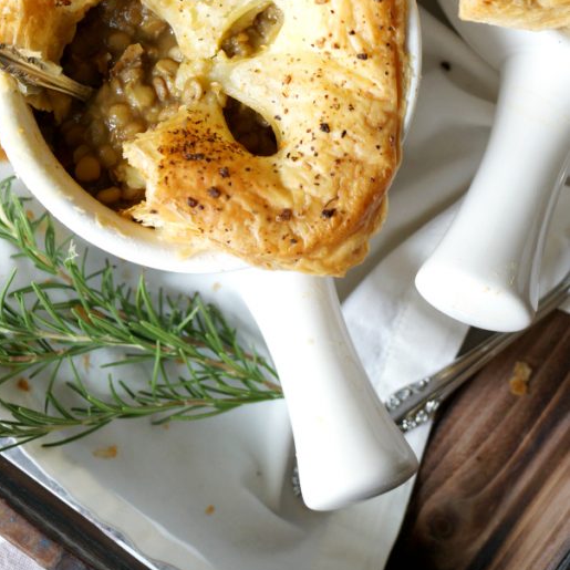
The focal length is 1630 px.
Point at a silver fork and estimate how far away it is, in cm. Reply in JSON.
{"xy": [459, 370], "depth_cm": 51.3}
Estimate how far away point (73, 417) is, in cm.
49.1
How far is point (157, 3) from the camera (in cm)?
44.8
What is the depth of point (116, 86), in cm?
44.9
